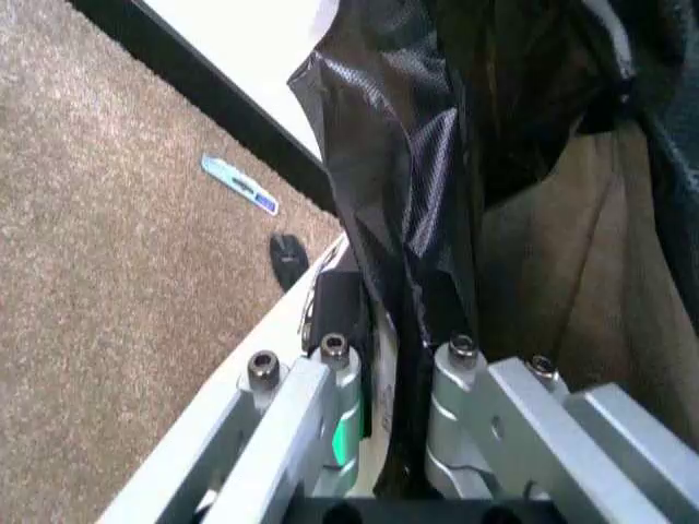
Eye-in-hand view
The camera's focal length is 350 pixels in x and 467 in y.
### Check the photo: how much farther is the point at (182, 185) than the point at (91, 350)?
11.8 centimeters

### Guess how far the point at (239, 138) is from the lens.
48.0 centimeters

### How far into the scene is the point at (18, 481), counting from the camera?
22.3 centimeters

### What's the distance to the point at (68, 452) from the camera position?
24.3 centimeters

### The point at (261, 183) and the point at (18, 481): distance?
33.8 centimeters

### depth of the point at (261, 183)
48.9 centimeters

